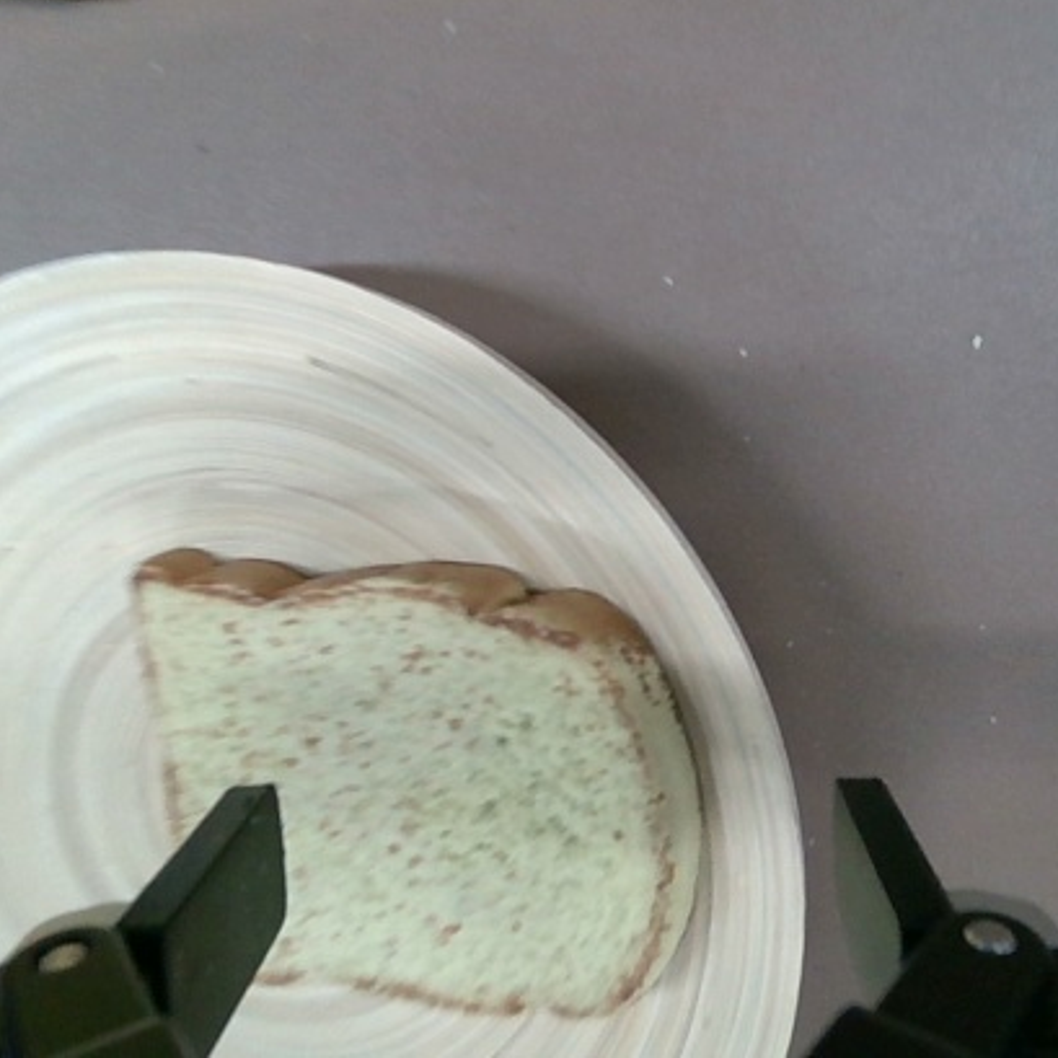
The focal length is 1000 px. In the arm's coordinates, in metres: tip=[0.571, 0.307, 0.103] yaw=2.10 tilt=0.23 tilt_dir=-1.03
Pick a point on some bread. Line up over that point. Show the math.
Bread: pixel (472, 741)
Spot straight below the gripper: (621, 699)
Gap right in the image ≈ -0.034 m
Gap up in the image ≈ -0.013 m
Image right, in the arm's axes = (cos(yaw), sin(yaw)) = (cos(2.10), sin(2.10)) = (-0.505, 0.863)
Image up, in the arm's axes = (-sin(yaw), cos(yaw)) = (-0.863, -0.505)
Move = gap right · image right + gap up · image up = -0.034 · (-0.505, 0.863) + (-0.013) · (-0.863, -0.505) = (0.028, -0.023) m
Goal = tip + move = (0.571, 0.307) + (0.028, -0.023) = (0.599, 0.284) m
Distance to move = √(0.028² + (-0.023)²) = 0.036 m
Already lined up (within 0.02 m)? 0.036 ≥ 0.02, so no
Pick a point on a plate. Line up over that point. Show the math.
Plate: pixel (91, 412)
Spot straight below the gripper: (621, 699)
Gap right in the image ≈ -0.138 m
Gap up in the image ≈ 0.059 m
Image right, in the arm's axes = (cos(yaw), sin(yaw)) = (cos(2.10), sin(2.10)) = (-0.505, 0.863)
Image up, in the arm's axes = (-sin(yaw), cos(yaw)) = (-0.863, -0.505)
Move = gap right · image right + gap up · image up = -0.138 · (-0.505, 0.863) + 0.059 · (-0.863, -0.505) = (0.019, -0.149) m
Goal = tip + move = (0.571, 0.307) + (0.019, -0.149) = (0.590, 0.158) m
Distance to move = √(0.019² + (-0.149)²) = 0.150 m
Already lined up (within 0.02 m)? 0.150 ≥ 0.02, so no
